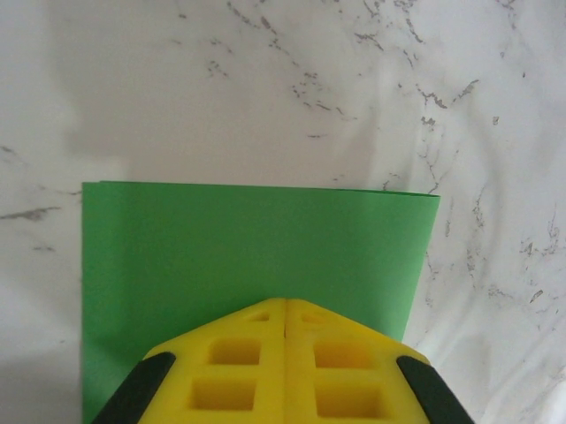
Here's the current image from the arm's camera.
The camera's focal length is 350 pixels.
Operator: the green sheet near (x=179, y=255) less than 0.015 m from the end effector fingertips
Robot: no
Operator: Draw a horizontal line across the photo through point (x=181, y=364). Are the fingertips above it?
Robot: yes
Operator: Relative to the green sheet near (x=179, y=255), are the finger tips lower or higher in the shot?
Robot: lower
